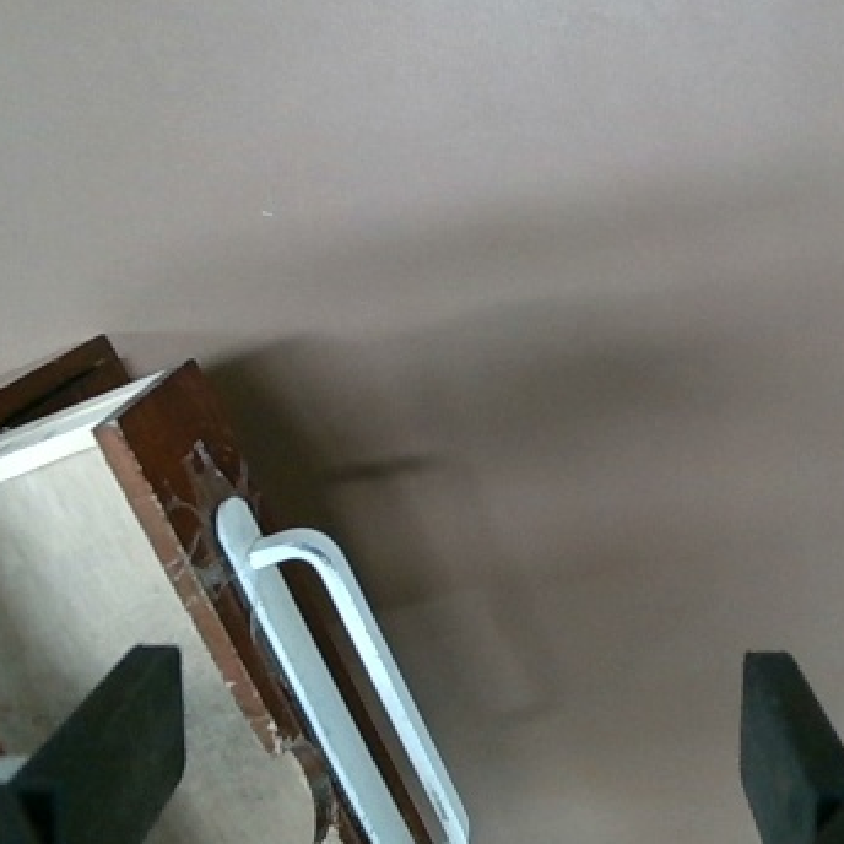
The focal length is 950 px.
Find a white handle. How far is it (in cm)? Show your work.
Location: (253, 555)
Endpoints: (304, 706), (394, 661)
Apparent size = sqrt((394 - 304)**2 + (706 - 661)**2) = 101 px
Real size ~ 4.0 cm
Depth = focal length * real size / apparent size = 950 * 4.0 / 101 = 37.6 cm
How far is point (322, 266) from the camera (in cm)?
50.4
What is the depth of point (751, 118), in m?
0.48
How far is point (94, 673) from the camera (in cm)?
42.5
